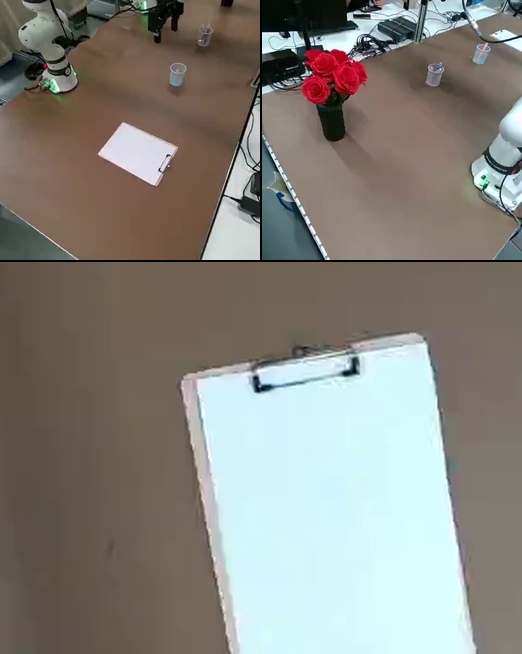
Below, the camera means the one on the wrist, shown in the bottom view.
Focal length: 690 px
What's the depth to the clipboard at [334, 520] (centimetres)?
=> ~63.8 centimetres
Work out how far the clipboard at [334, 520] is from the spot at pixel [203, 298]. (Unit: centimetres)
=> ~23.3 centimetres
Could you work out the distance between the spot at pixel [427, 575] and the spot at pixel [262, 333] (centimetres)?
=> ~26.8 centimetres
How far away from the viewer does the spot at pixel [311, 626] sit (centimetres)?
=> ~63.2 centimetres
